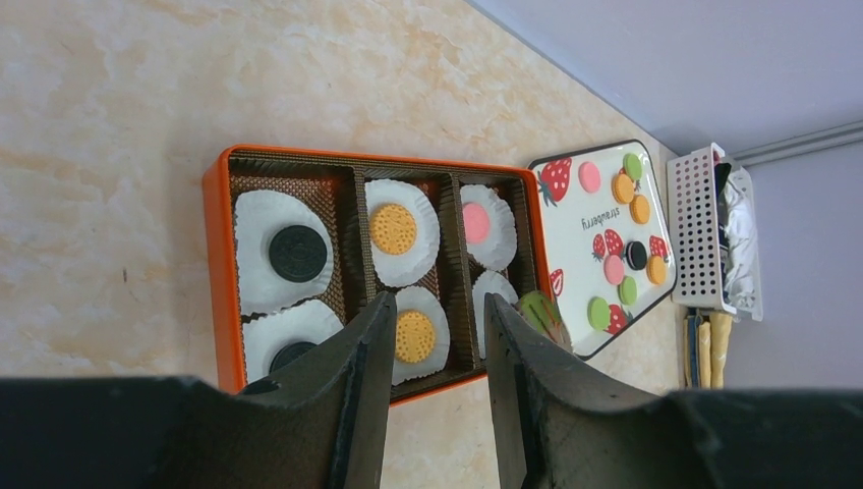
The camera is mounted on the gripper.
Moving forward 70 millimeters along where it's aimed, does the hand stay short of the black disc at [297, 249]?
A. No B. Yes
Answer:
B
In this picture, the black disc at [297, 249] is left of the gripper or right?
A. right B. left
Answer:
B
